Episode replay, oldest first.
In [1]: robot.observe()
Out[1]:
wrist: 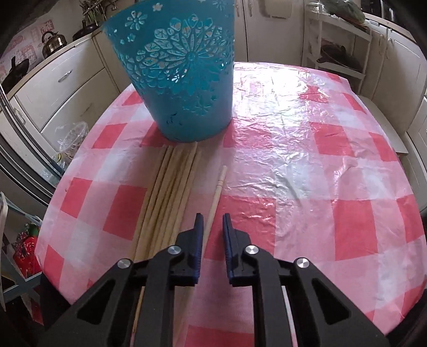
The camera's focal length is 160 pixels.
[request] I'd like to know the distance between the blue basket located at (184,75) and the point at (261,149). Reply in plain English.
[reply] I'd say 4.2 in.
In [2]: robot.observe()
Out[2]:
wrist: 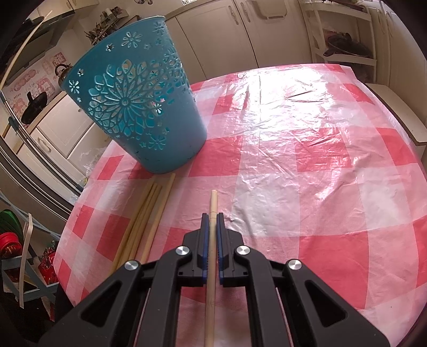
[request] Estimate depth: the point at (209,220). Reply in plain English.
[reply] 5.1 in, roughly.
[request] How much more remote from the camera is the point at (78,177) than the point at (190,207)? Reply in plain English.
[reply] Depth difference is 26.7 in.
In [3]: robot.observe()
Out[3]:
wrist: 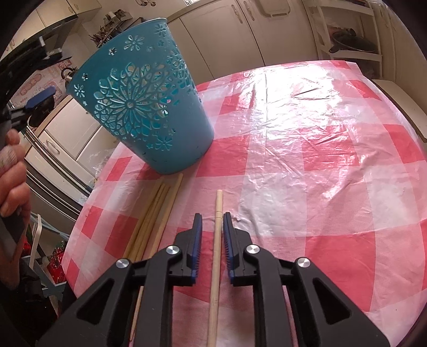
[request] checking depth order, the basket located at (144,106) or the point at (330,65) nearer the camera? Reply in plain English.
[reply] The basket located at (144,106) is nearer.
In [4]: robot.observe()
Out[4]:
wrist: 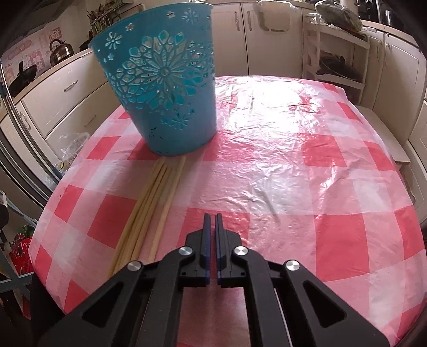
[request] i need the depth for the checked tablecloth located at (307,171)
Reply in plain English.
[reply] Maybe 5.8 in.
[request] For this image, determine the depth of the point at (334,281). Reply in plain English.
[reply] About 3.1 in.
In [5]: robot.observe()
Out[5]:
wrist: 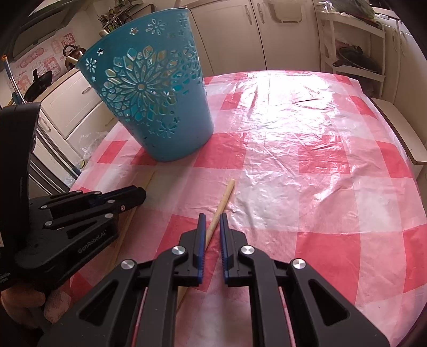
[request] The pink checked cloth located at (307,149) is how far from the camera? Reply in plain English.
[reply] Maybe 5.9 in.
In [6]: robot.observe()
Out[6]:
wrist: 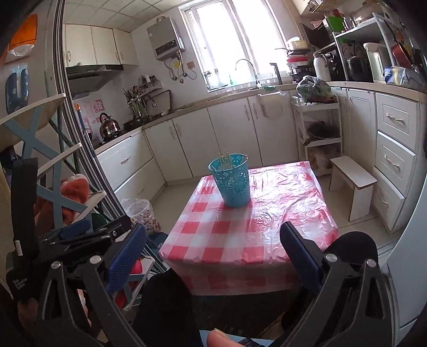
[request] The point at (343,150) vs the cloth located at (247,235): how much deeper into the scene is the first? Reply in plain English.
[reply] It's 23.3 in farther away.
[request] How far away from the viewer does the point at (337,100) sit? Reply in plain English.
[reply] Maybe 34.3 in.
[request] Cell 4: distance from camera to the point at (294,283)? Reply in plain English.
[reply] The point at (294,283) sits about 2.2 in away.
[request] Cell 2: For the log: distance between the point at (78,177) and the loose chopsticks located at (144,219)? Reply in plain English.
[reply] Roughly 42.3 in.
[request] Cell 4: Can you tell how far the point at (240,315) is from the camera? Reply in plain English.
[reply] 3.2 in, roughly.
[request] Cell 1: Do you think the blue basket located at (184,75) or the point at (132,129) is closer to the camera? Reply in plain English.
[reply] The closer one is the blue basket located at (184,75).
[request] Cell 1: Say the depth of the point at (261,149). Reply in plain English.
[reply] It's 6.6 in away.
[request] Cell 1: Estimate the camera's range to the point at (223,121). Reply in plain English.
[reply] Depth: 7.2 in.
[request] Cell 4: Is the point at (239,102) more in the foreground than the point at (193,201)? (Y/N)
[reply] N.
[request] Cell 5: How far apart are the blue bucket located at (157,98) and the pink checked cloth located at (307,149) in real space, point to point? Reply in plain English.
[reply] Estimated: 6.1 in.
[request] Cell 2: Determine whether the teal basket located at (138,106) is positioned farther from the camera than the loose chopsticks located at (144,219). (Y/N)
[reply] N.
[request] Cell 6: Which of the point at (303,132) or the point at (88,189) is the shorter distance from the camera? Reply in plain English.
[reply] The closer one is the point at (88,189).
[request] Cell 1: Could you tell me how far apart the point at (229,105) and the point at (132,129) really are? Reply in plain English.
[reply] ~6.0 in
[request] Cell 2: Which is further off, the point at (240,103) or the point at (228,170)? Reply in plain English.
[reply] My answer is the point at (240,103).
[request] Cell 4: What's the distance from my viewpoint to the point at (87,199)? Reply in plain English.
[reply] That's 6.6 in.
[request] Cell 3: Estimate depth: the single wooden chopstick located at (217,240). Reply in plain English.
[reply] 4.8 in, roughly.
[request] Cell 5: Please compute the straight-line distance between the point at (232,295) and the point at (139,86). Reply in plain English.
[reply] Straight line: 7.1 in.
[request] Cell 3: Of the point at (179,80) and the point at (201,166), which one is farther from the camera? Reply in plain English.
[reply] The point at (201,166), it's more distant.
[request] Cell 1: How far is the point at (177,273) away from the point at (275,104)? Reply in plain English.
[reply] About 9.2 in.
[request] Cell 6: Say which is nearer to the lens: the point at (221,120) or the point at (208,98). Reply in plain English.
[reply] The point at (221,120) is closest.
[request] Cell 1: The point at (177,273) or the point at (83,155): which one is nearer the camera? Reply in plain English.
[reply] It looks like the point at (177,273) is nearer.
